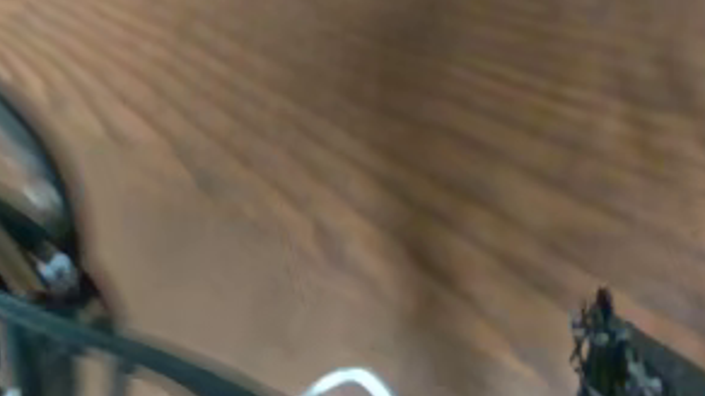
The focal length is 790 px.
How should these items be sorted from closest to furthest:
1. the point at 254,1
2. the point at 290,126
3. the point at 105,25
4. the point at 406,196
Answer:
the point at 406,196, the point at 290,126, the point at 254,1, the point at 105,25

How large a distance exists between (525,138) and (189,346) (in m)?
0.17

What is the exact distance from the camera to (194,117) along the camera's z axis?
0.38 m

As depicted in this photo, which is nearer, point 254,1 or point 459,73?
point 459,73

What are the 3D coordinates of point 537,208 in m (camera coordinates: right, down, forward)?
(0.059, 0.003, 0.261)

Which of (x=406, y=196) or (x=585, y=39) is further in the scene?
(x=406, y=196)

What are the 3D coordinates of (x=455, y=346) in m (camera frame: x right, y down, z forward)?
(0.032, 0.047, 0.265)

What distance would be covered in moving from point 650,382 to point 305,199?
24.2cm

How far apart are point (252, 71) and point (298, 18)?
0.03 m

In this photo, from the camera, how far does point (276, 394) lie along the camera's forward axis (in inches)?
11.85

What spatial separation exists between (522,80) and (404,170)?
5.3 cm

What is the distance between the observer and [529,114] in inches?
10.70

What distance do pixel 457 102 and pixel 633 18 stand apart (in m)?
0.07

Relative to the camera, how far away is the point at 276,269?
1.045 feet

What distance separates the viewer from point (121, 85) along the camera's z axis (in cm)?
42.3

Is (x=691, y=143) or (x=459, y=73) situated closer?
(x=691, y=143)

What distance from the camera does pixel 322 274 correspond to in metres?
0.30

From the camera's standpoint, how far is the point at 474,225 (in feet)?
0.89

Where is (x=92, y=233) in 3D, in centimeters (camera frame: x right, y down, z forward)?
(-13.5, 1.8, 40.0)

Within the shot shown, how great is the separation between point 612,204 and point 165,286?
199 mm

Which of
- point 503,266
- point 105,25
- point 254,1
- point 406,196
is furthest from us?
point 105,25

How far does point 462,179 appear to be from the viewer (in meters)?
0.28

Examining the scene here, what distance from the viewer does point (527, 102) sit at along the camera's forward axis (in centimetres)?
27.4
